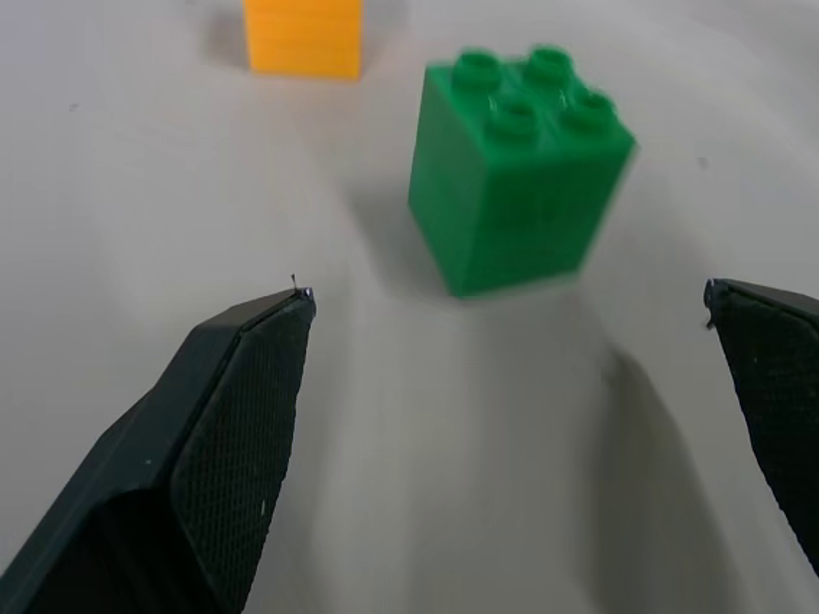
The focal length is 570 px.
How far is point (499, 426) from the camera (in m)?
0.104
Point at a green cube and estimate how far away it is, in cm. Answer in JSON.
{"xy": [525, 149], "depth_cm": 9.8}
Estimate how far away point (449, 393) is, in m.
0.107
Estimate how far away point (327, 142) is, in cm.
15.2
